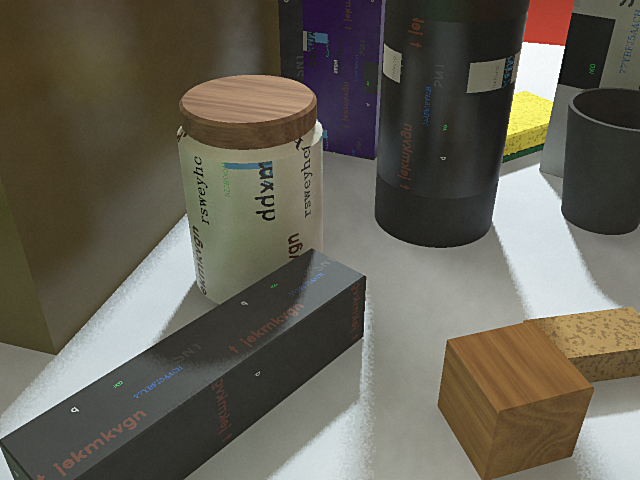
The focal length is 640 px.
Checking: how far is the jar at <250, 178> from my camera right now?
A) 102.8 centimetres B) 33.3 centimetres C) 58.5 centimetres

B)

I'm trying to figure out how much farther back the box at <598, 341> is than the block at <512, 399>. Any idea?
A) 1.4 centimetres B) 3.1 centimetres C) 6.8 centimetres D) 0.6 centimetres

C)

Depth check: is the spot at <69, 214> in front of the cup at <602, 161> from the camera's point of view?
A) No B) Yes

B)

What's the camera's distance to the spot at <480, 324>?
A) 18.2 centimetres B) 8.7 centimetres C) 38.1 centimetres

C)

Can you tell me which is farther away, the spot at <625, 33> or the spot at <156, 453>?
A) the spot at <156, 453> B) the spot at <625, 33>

B)

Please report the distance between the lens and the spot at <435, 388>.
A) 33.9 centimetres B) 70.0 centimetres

A)

